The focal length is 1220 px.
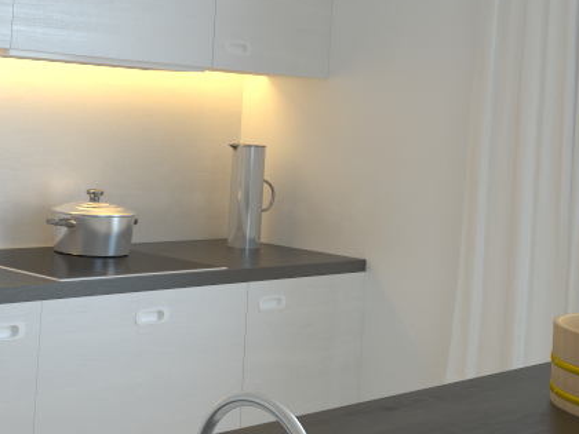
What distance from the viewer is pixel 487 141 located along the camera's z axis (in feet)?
12.6

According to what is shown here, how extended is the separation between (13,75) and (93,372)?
0.99 meters

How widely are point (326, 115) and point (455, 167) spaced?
539mm

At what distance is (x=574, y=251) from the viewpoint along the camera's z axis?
3.61 meters

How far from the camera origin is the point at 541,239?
3710 mm

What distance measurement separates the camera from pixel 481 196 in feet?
12.6

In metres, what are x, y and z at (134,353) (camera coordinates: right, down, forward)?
(-0.43, 0.37, 3.40)

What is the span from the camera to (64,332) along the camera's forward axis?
3.19m

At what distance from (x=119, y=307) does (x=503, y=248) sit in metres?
1.20

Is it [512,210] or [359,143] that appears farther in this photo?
[359,143]

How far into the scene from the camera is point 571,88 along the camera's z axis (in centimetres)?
363

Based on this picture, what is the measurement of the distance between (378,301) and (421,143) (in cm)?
55

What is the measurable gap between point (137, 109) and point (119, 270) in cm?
84

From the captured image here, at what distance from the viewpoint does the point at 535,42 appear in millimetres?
3701

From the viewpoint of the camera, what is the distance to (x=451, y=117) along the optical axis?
398cm

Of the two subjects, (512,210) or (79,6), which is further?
(512,210)

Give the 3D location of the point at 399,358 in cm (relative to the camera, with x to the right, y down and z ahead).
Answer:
(35, 45, 414)

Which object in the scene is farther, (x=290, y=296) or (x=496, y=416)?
(x=290, y=296)

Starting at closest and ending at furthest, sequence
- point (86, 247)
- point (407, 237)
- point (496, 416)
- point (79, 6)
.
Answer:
point (496, 416) < point (79, 6) < point (86, 247) < point (407, 237)

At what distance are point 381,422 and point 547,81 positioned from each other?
192 centimetres

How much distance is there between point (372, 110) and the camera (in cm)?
417

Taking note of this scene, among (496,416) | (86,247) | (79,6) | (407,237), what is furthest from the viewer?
(407,237)

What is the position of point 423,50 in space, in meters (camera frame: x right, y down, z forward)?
(0.44, -0.55, 4.03)
